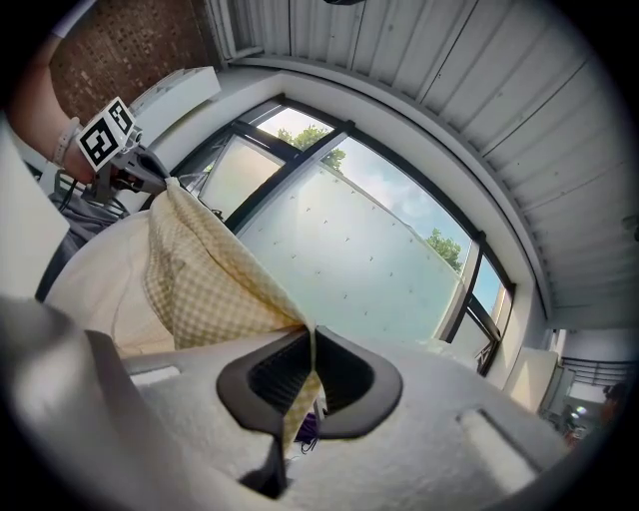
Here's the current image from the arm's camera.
the point at (x=356, y=122) depth estimate = 1113 millimeters.
farther object (the point at (x=264, y=124) | the point at (x=298, y=247)) = The point at (x=264, y=124).
direct distance the point at (x=381, y=131)–the point at (x=298, y=247) = 1237 millimeters.
the point at (x=381, y=131) z-depth = 1040 millimeters.
point-to-point distance the point at (x=391, y=235)–the point at (x=356, y=122) = 1097 millimeters.
the point at (x=270, y=214) distance to camera = 1018 millimeters.
sensor-to-point at (x=391, y=235) distance = 1021 millimeters.
